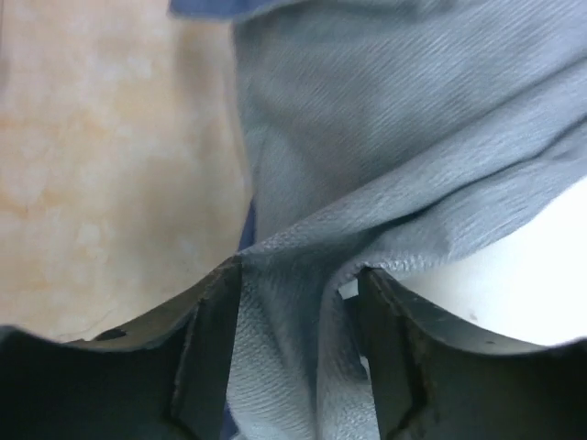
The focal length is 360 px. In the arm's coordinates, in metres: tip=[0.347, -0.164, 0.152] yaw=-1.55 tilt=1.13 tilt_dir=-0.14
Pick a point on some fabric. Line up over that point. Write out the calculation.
Fabric: at (415, 127)
Going straight down, the gripper lands at: (295, 266)
Error right in the image ≈ 0.041 m
Error up in the image ≈ 0.055 m
Image right, in the arm's axes = (cos(yaw), sin(yaw)) = (cos(-1.55), sin(-1.55)) = (0.021, -1.000)
Image up, in the arm's axes = (-sin(yaw), cos(yaw)) = (1.000, 0.021)
Move = error right × image right + error up × image up = 0.041 × (0.021, -1.000) + 0.055 × (1.000, 0.021) = (0.056, -0.040) m
New position = tip + move = (0.347, -0.164) + (0.056, -0.040) = (0.403, -0.204) m
Length of the move = √(0.056² + (-0.040)²) = 0.069 m
Already lined up (within 0.02 m)? 0.069 ≥ 0.02, so no
